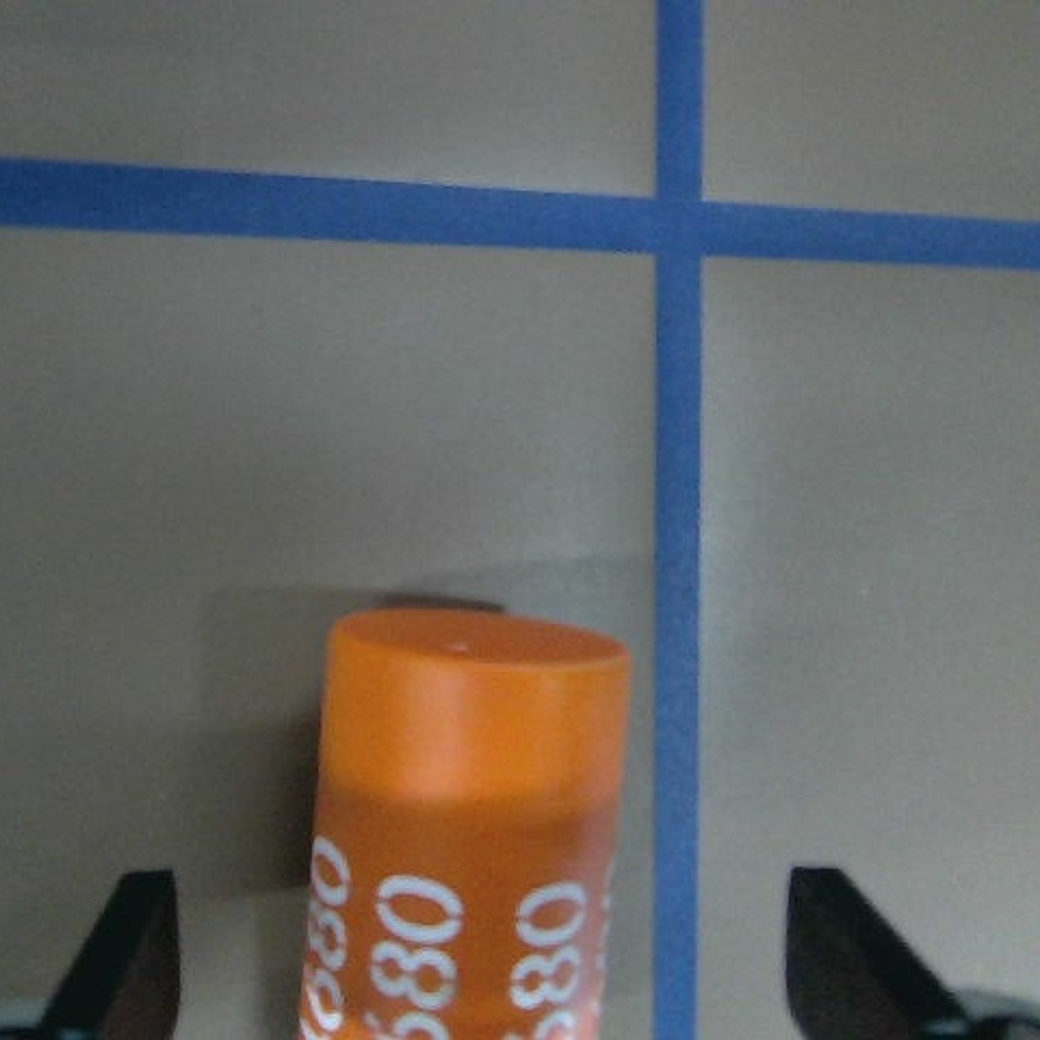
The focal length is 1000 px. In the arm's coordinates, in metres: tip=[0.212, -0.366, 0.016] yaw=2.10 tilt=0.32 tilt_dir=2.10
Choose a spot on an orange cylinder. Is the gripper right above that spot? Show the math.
Orange cylinder: pixel (473, 783)
Spot straight below the gripper: (488, 883)
Error right in the picture: about -0.009 m
Error up in the picture: about 0.024 m
Picture right, in the arm's axes = (cos(yaw), sin(yaw)) = (cos(2.10), sin(2.10)) = (-0.505, 0.863)
Picture up, in the arm's axes = (-sin(yaw), cos(yaw)) = (-0.863, -0.505)
Move = error right * picture right + error up * picture up = -0.009 * (-0.505, 0.863) + 0.024 * (-0.863, -0.505) = (-0.016, -0.020) m
Goal = tip + move = (0.212, -0.366) + (-0.016, -0.020) = (0.196, -0.386) m
Distance to move = sqrt((-0.016)^2 + (-0.020)^2) = 0.026 m
Lined up (within 0.02 m)? 0.026 >= 0.02, so no
